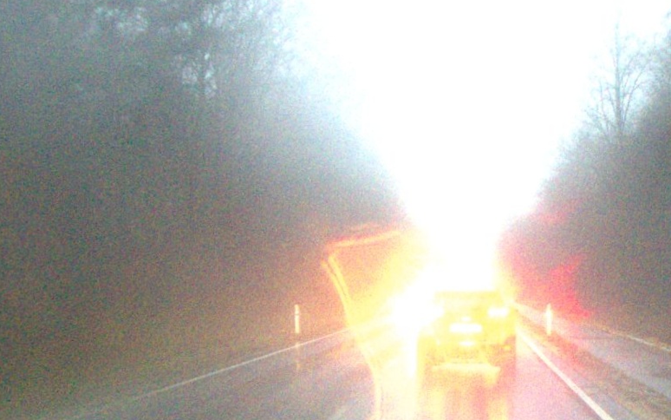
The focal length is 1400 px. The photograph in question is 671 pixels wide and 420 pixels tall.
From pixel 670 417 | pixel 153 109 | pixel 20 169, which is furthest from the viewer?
pixel 153 109

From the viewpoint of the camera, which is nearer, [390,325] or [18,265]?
[390,325]

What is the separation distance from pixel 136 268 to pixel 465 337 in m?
21.8

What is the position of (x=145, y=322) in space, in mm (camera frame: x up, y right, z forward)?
(-3447, -6060, 45809)

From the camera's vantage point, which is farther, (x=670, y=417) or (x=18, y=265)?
(x=18, y=265)

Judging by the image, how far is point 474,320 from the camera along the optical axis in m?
23.2

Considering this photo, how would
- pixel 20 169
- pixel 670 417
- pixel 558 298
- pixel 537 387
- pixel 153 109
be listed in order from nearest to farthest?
pixel 670 417
pixel 537 387
pixel 20 169
pixel 558 298
pixel 153 109

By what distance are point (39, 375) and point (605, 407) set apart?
58.0 ft

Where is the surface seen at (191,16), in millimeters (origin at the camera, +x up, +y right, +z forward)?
(8487, -6579, 66525)

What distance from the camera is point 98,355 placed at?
38204 mm

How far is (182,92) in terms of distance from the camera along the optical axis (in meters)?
67.5

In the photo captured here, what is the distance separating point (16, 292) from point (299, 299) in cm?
1609

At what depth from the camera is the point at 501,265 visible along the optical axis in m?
23.3

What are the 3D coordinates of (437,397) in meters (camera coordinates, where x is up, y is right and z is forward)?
(-2.99, 1.69, 23.22)

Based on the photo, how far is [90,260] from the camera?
3868 cm

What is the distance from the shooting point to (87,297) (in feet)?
126

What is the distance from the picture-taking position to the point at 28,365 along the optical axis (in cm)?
3288

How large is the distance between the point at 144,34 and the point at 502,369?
46750mm

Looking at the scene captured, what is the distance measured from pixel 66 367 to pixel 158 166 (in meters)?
31.3

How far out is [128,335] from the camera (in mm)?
42724

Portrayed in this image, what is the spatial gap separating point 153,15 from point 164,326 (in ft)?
76.9

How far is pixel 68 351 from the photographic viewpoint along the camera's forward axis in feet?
123
